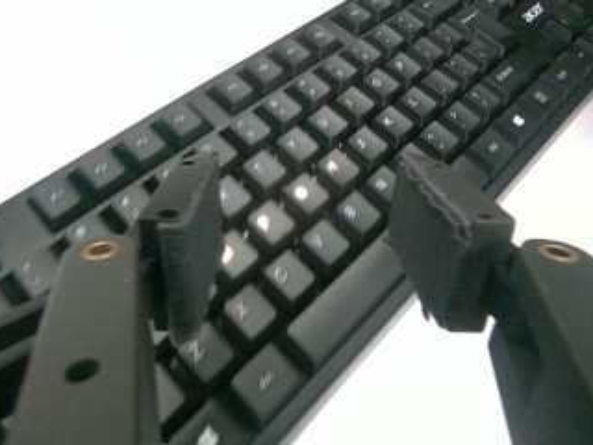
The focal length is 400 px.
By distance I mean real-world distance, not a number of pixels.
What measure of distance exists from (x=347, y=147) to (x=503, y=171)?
72mm

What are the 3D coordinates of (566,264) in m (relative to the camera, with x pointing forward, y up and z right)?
(0.073, -0.007, 0.048)

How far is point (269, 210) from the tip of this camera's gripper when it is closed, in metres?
0.044

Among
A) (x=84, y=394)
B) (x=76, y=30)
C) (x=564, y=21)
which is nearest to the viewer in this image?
(x=84, y=394)

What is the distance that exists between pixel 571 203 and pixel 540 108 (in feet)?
0.158

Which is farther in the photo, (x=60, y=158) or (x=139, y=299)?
(x=60, y=158)

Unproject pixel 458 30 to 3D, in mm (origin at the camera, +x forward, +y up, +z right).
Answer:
(219, 103, 87)

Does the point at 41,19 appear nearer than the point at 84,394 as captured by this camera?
No

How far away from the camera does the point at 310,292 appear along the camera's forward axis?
14.2 centimetres

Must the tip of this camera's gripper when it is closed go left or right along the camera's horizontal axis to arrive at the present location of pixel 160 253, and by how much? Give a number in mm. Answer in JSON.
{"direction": "left", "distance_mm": 27}

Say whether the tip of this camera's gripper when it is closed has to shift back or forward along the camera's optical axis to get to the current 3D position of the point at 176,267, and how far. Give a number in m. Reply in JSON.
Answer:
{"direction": "back", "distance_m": 0.028}

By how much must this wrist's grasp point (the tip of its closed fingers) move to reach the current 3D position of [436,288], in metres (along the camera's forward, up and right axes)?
(-0.017, -0.019, 0.031)

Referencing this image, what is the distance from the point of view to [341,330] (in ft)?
0.447

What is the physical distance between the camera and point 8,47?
0.202 metres

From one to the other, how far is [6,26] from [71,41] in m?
0.037

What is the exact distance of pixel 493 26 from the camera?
22.2 centimetres

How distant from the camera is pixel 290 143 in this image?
0.544 feet

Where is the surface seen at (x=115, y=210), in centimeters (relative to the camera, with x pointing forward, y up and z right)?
(14.2, 0.4, -6.5)

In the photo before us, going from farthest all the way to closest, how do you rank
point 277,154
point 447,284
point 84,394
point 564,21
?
1. point 564,21
2. point 277,154
3. point 447,284
4. point 84,394

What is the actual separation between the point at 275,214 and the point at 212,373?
0.059 metres

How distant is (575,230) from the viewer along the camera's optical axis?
0.190 m

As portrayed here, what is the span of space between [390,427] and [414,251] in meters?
0.075

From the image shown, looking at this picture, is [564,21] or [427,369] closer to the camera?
[427,369]

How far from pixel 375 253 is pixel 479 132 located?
86mm

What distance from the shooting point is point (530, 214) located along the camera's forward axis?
19.2 cm

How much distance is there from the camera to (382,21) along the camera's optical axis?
219 millimetres

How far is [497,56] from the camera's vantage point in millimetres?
212
